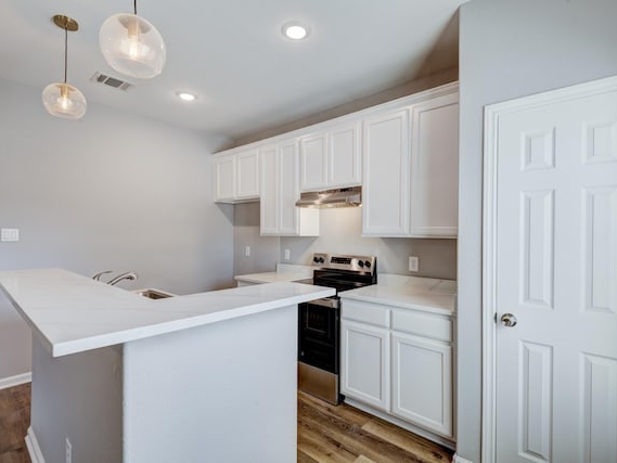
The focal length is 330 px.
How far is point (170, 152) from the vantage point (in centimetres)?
380

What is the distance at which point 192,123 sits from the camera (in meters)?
3.79

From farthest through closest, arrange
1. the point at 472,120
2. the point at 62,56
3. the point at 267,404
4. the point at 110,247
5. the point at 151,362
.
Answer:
the point at 110,247, the point at 62,56, the point at 472,120, the point at 267,404, the point at 151,362

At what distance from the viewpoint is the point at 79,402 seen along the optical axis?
1.33m

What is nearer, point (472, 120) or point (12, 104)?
point (472, 120)

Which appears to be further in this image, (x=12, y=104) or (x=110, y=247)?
(x=110, y=247)

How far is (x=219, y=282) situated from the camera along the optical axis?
4.30m

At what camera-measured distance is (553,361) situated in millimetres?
1567

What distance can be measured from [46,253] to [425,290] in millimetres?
3290

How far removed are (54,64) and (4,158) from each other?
94 centimetres

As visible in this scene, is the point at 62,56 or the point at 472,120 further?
the point at 62,56

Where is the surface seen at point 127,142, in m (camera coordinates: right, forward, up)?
(-1.89, 3.46, 0.93)

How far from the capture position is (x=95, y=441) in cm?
119

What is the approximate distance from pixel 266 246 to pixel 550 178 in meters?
3.00

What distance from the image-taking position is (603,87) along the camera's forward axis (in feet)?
4.69

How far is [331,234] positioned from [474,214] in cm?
168

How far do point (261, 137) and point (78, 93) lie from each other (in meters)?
2.35

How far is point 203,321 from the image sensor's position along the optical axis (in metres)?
1.06

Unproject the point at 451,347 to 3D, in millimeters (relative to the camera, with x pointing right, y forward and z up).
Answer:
(844, 1945, -684)

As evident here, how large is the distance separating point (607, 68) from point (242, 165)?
3114mm

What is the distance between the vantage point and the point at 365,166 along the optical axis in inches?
103

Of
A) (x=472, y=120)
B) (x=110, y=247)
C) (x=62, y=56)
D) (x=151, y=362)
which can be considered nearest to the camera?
(x=151, y=362)

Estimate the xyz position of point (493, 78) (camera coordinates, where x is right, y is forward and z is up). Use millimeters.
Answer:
(966, 1717, 797)
